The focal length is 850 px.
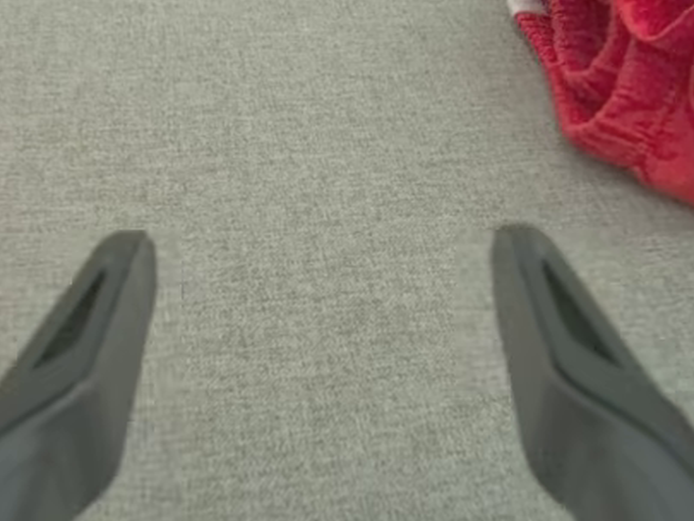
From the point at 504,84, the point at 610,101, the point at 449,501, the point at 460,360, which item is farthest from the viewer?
the point at 504,84

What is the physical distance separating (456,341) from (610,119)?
74mm

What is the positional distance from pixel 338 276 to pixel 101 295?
11.3cm

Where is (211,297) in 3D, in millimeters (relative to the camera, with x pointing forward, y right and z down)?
(197, -32, 9)

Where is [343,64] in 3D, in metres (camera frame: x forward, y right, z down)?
(0.262, -0.001, -0.062)

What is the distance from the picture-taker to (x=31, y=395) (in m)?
0.081

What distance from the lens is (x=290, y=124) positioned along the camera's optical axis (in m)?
0.240

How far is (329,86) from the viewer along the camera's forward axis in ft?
0.833

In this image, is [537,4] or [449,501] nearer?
[449,501]

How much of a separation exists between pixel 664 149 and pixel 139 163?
139 millimetres

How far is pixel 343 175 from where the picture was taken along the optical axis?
0.228 metres

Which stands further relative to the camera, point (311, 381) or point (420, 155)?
point (420, 155)

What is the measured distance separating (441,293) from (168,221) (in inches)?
2.74

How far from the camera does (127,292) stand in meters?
0.097

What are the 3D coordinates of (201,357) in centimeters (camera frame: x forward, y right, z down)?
(18.7, -3.2, 2.1)

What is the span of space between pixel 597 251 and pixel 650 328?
0.024 meters

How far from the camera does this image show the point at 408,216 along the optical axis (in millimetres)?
221

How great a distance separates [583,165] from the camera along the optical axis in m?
0.241

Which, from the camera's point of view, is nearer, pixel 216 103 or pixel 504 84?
pixel 216 103

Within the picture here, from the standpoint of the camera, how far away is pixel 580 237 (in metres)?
0.223

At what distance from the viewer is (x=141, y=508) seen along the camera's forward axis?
16.5 cm

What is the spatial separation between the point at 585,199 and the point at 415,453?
9.2 centimetres

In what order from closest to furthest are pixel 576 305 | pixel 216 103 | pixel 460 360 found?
pixel 576 305
pixel 460 360
pixel 216 103
